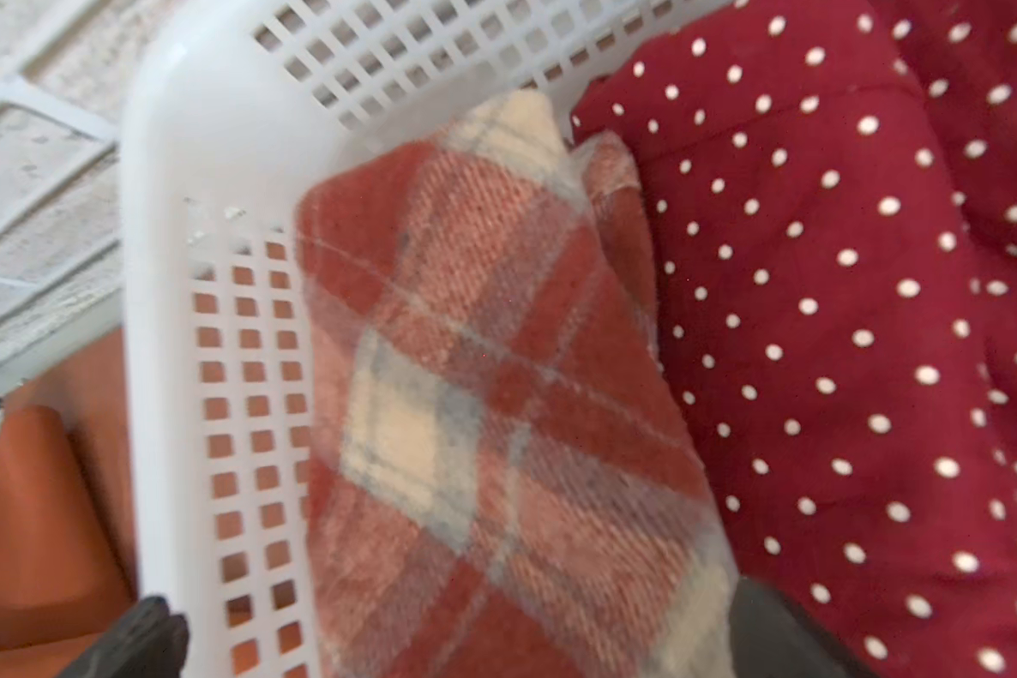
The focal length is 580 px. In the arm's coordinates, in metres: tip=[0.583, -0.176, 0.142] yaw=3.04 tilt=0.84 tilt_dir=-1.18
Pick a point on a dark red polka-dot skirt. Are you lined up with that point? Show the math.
Dark red polka-dot skirt: at (901, 333)
Spot straight below the gripper: (546, 563)
Error right in the picture ≈ 0.076 m
Error up in the picture ≈ 0.046 m
Picture right, in the arm's axes = (cos(yaw), sin(yaw)) = (cos(3.04), sin(3.04)) = (-0.995, 0.101)
Picture up, in the arm's axes = (-sin(yaw), cos(yaw)) = (-0.101, -0.995)
Move = error right * picture right + error up * picture up = 0.076 * (-0.995, 0.101) + 0.046 * (-0.101, -0.995) = (-0.080, -0.038) m
New position = tip + move = (0.583, -0.176) + (-0.080, -0.038) = (0.503, -0.214) m
Distance to move = sqrt((-0.080)^2 + (-0.038)^2) = 0.089 m
Lined up (within 0.02 m)? 0.089 >= 0.02, so no
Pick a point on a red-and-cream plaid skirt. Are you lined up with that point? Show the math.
Red-and-cream plaid skirt: at (481, 447)
Spot straight below the gripper: (546, 563)
Error right in the picture ≈ -0.016 m
Error up in the picture ≈ 0.022 m
Picture right, in the arm's axes = (cos(yaw), sin(yaw)) = (cos(3.04), sin(3.04)) = (-0.995, 0.101)
Picture up, in the arm's axes = (-sin(yaw), cos(yaw)) = (-0.101, -0.995)
Move = error right * picture right + error up * picture up = -0.016 * (-0.995, 0.101) + 0.022 * (-0.101, -0.995) = (0.014, -0.024) m
New position = tip + move = (0.583, -0.176) + (0.014, -0.024) = (0.597, -0.200) m
Distance to move = sqrt(0.014^2 + (-0.024)^2) = 0.028 m
Lined up (within 0.02 m)? 0.028 >= 0.02, so no
